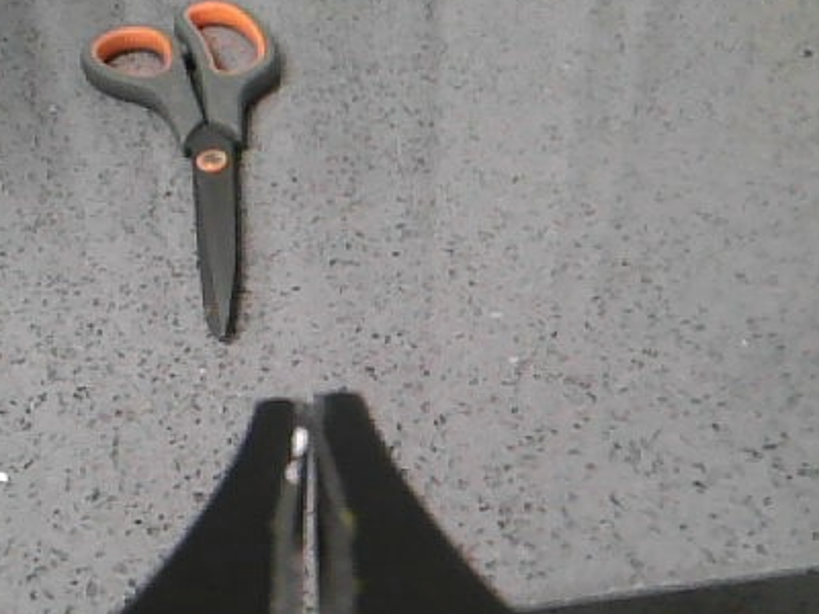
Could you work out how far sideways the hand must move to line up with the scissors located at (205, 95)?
About 37 millimeters left.
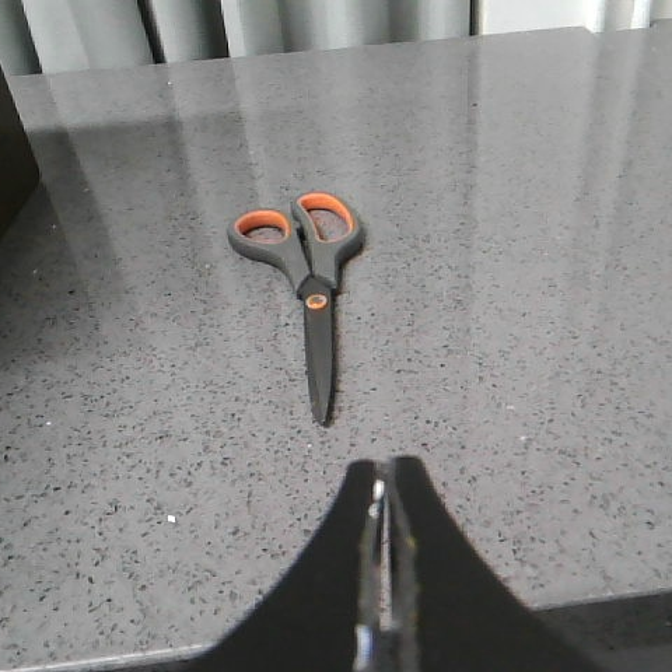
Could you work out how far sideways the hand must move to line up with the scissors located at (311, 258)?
About 39 millimeters left.
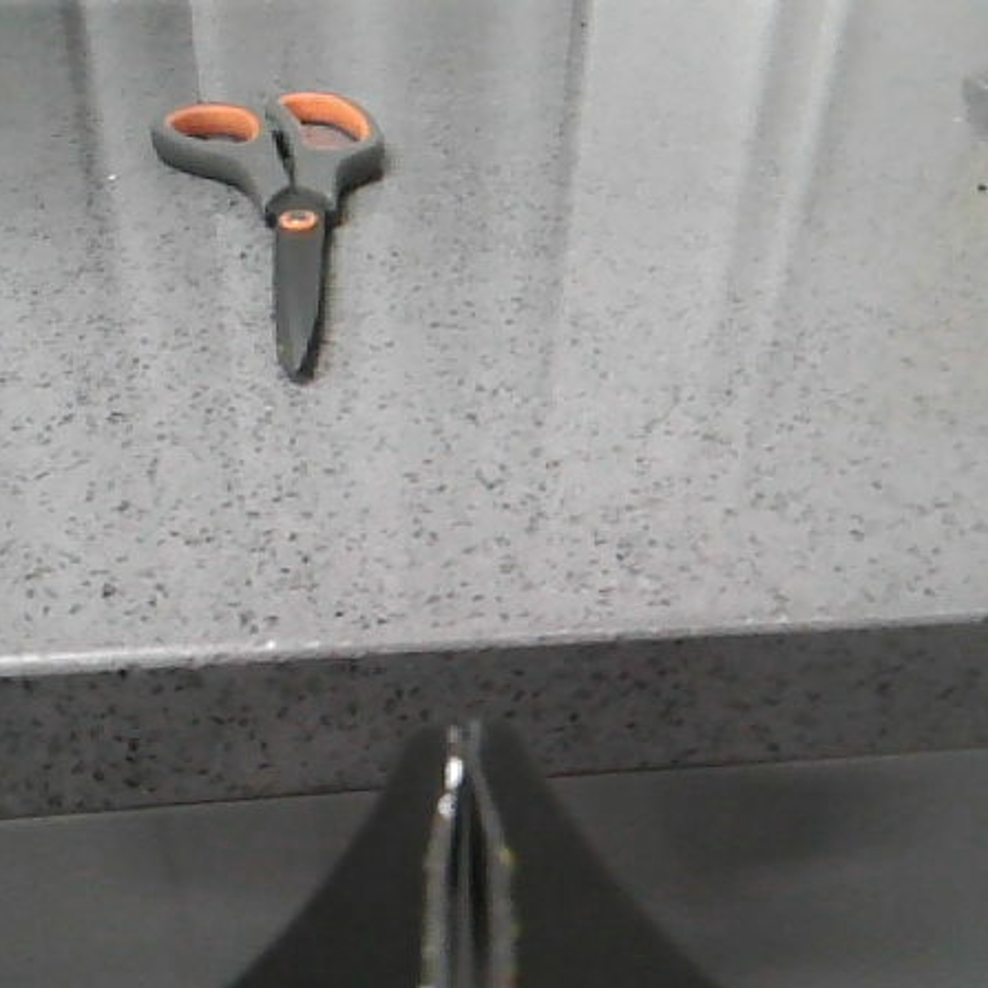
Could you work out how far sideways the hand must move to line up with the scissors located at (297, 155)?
About 53 millimeters left.
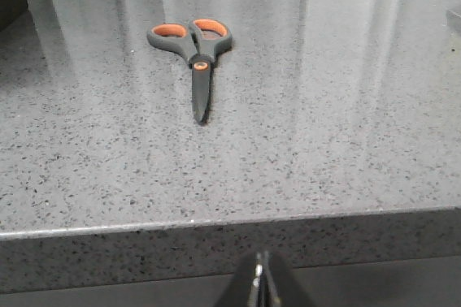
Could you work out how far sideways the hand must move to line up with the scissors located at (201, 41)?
About 53 millimeters left.
